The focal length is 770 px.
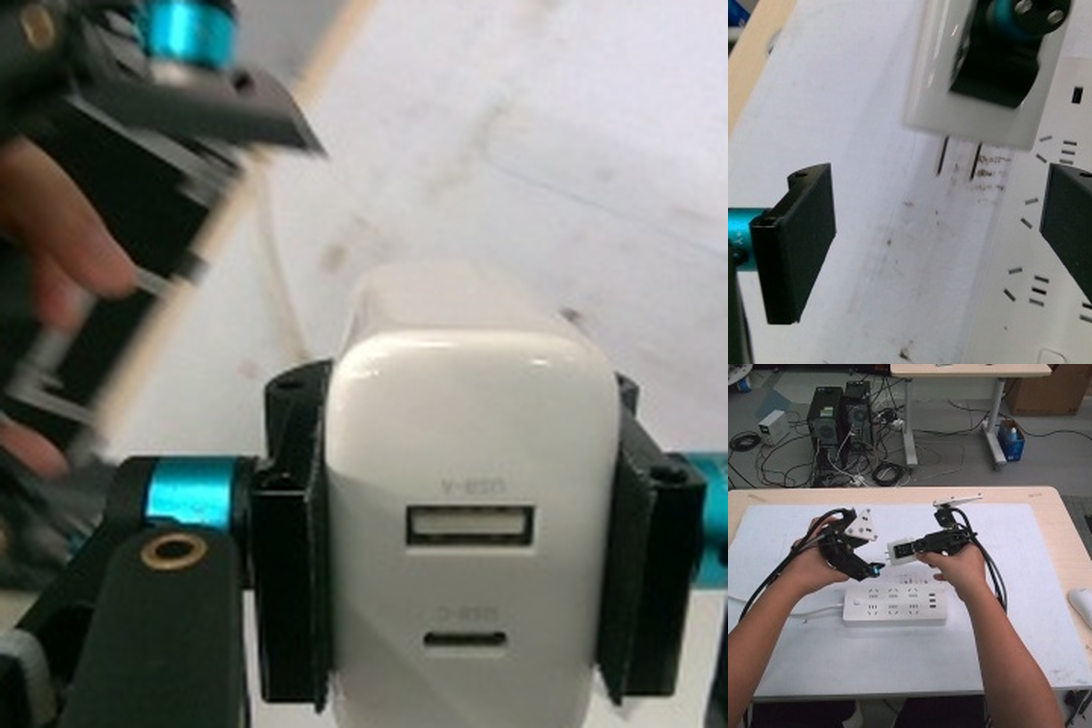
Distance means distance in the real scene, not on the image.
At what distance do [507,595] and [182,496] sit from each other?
3.6 centimetres

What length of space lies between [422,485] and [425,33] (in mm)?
403

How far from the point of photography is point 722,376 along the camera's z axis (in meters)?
0.220

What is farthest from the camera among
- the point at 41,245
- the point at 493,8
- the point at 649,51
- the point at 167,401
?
the point at 167,401

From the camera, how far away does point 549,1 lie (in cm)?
35.5

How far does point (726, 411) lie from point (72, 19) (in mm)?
188

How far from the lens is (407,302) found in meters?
0.086

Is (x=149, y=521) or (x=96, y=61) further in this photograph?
(x=96, y=61)

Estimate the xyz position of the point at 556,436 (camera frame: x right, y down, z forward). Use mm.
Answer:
(19, 7, 77)

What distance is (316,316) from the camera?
1.304ft

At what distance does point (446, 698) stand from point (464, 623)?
0.010 metres

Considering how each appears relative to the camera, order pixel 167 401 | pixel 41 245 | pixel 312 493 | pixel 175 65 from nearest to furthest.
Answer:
pixel 312 493 → pixel 175 65 → pixel 41 245 → pixel 167 401

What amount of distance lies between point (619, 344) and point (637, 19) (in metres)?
0.144

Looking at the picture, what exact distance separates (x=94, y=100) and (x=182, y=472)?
0.082m

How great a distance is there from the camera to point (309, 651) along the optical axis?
0.080m

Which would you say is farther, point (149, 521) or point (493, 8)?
point (493, 8)

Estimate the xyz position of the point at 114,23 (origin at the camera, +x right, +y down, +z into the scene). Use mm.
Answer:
(-43, -59, 133)

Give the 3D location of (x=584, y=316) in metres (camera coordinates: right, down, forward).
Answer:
(0.077, -0.016, 0.267)

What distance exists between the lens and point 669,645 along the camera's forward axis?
0.080m

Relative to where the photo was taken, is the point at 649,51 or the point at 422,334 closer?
the point at 422,334

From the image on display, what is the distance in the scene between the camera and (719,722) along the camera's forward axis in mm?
70

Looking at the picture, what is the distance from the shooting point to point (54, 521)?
5.91 inches

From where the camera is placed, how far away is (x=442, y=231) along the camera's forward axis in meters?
0.347
